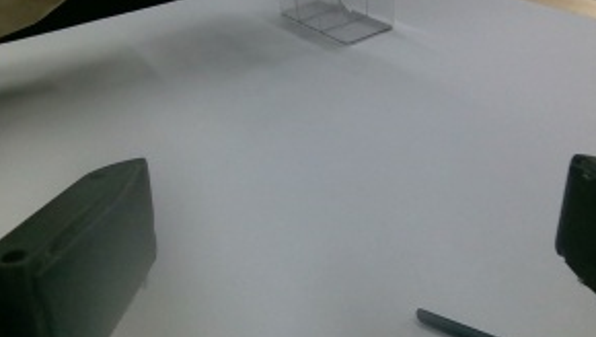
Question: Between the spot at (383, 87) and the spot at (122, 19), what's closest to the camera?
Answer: spot at (383, 87)

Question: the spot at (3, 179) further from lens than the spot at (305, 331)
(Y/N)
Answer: Y

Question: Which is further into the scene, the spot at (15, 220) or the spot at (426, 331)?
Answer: spot at (15, 220)

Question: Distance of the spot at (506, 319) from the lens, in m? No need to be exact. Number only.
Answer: 0.18

